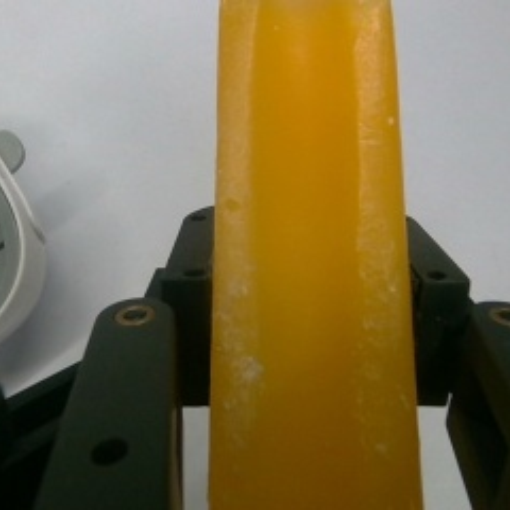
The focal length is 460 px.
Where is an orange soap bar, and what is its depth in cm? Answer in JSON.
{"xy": [313, 372], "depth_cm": 7.1}
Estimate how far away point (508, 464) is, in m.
0.06
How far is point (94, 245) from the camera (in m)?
0.22
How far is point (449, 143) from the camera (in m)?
0.25
